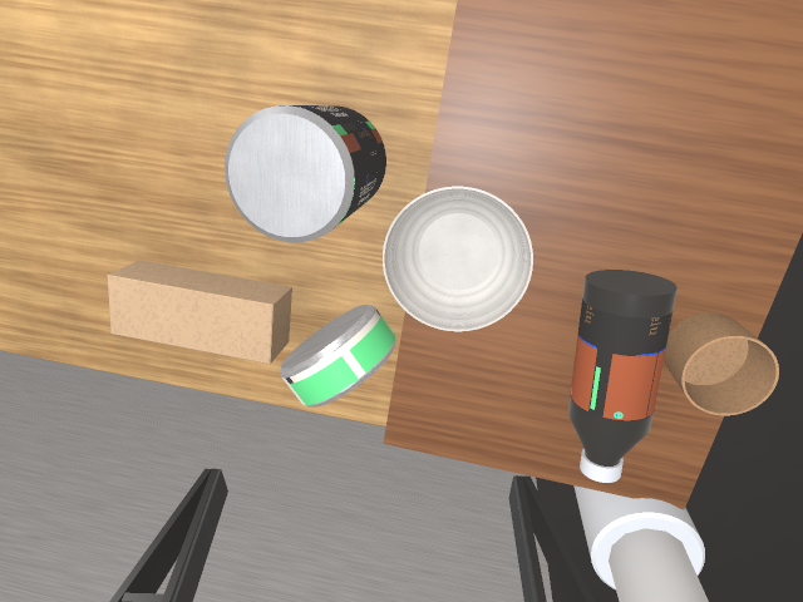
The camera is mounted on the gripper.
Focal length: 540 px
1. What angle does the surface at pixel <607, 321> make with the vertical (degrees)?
55 degrees
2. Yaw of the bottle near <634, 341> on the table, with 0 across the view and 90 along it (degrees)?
90 degrees
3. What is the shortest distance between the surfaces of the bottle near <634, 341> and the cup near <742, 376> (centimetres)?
1.0 cm
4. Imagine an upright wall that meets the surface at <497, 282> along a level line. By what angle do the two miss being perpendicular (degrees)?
39 degrees
